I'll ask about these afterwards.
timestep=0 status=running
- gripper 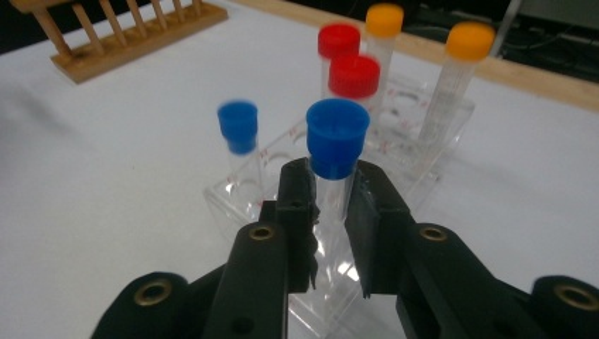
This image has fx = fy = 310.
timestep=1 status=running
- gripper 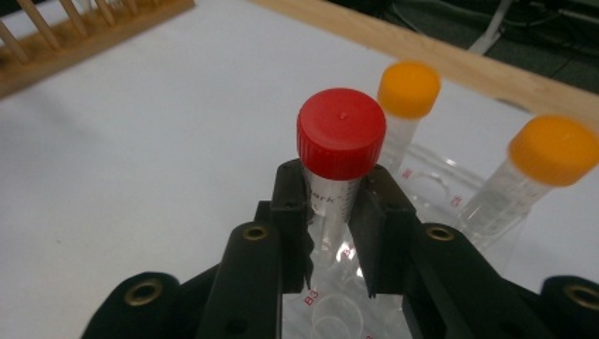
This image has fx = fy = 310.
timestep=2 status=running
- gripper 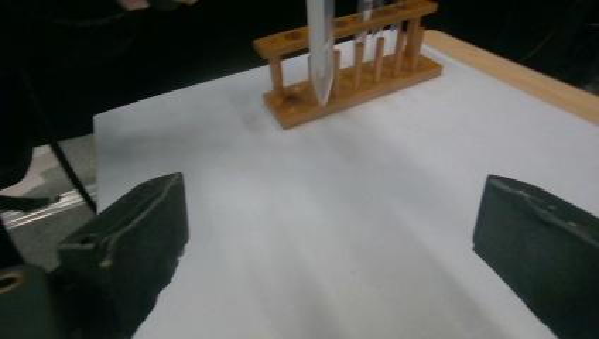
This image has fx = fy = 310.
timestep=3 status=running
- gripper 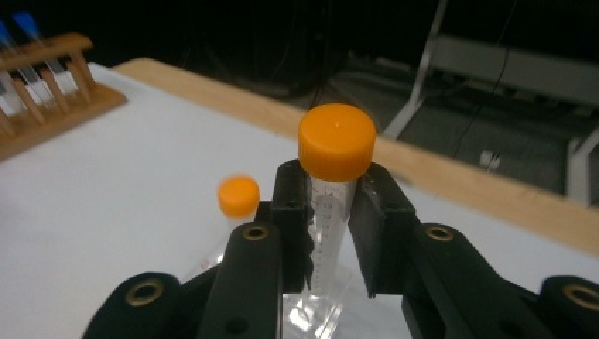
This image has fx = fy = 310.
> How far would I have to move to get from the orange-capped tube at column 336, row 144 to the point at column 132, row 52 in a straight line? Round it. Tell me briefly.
About 148 centimetres apart.
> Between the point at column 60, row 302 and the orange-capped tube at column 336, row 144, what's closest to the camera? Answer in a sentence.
It looks like the orange-capped tube at column 336, row 144 is nearer.
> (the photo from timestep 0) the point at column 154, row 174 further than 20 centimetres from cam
yes
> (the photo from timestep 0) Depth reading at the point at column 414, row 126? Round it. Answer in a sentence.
Its depth is about 18 centimetres.
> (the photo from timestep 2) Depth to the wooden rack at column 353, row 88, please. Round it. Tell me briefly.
Depth: 38 centimetres.
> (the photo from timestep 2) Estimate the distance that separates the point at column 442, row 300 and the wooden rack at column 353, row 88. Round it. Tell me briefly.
approx 26 centimetres
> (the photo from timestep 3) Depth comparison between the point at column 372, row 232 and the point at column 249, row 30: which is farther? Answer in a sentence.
I'd go with the point at column 249, row 30.
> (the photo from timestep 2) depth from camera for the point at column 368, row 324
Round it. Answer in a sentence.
I'd estimate 21 centimetres.
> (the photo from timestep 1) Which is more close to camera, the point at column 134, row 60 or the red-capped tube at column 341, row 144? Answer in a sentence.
Pretty sure it's the red-capped tube at column 341, row 144.
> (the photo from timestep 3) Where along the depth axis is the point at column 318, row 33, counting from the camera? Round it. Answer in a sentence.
The camera is 155 centimetres from the point at column 318, row 33.
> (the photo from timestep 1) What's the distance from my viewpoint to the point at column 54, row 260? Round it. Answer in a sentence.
It's roughly 19 centimetres from the lens.
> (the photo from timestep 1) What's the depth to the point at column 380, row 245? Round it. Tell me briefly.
Somewhere near 8 centimetres.
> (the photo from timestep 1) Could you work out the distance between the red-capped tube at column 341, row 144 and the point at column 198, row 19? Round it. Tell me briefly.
~39 centimetres
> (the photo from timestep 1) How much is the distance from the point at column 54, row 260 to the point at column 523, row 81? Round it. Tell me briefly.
Around 44 centimetres, point to point.
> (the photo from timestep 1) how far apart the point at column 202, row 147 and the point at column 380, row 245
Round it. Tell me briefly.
About 20 centimetres apart.
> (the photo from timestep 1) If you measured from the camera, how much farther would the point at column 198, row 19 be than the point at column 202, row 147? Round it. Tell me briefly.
13 centimetres more distance.
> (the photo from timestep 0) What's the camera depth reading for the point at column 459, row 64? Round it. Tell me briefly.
Roughly 16 centimetres from the viewpoint.
